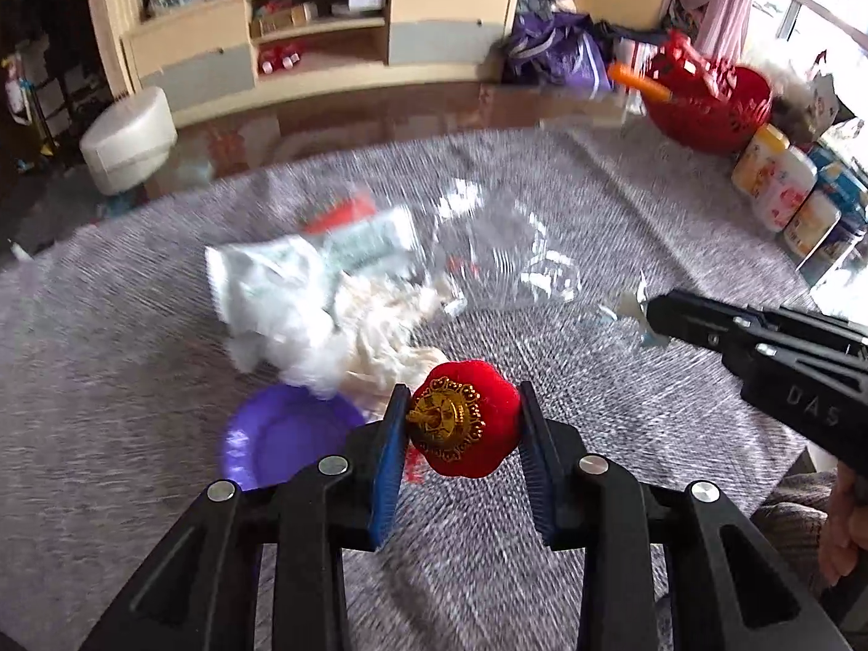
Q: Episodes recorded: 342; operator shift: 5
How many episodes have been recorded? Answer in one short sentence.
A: 342 episodes have been recorded.
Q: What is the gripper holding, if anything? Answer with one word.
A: Ornament
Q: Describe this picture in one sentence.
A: A black gripper holds a round red object with gold trim above a grey cloth where a purple dish and some crumpled white and clear items lie, with cabinets and household clutter behind.
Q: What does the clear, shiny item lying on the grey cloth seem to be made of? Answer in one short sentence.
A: It seems to be made of clear plastic.
Q: 2 cm of clearance, enough for the red ornament at pixel column 464, row 426? Answer in JSON.
A: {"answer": false}
